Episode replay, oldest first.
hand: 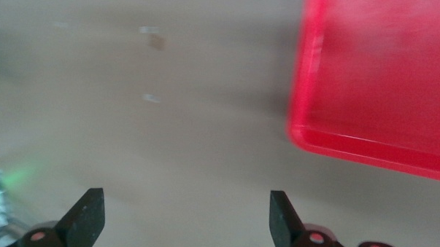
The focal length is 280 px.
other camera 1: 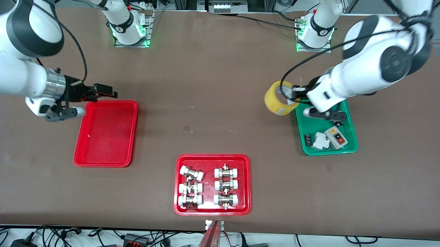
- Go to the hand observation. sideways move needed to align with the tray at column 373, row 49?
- right: 23.5 cm
